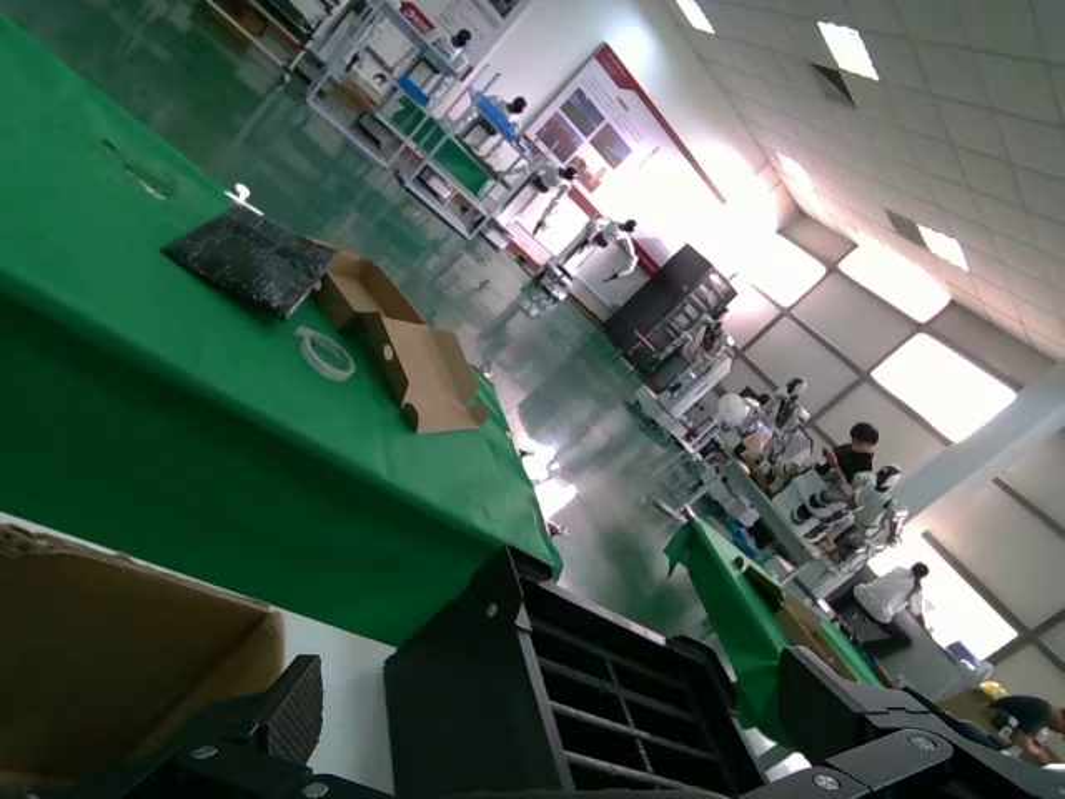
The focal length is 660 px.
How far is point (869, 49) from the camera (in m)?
5.211
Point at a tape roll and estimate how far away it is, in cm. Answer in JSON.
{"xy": [323, 353], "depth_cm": 96.2}
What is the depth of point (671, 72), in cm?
794.2
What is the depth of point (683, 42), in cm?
783.1
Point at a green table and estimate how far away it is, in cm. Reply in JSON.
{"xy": [165, 418], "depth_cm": 71.7}
